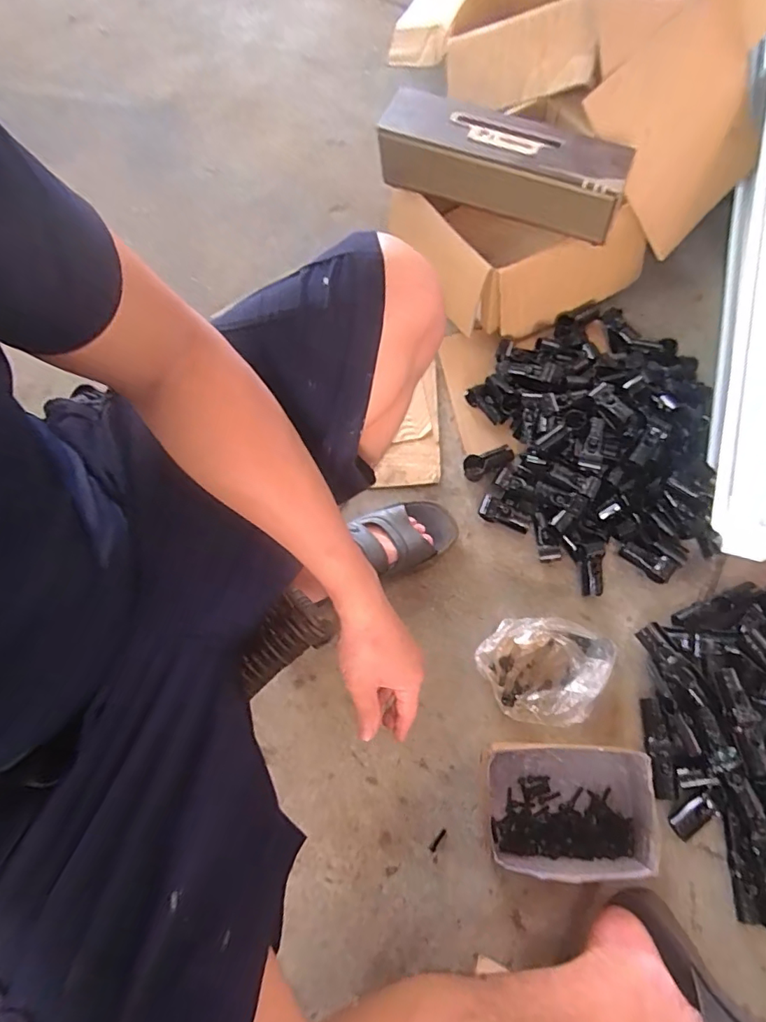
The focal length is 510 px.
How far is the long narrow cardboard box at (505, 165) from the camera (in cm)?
78.8
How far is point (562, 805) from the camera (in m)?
0.595
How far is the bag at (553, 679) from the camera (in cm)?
71.0
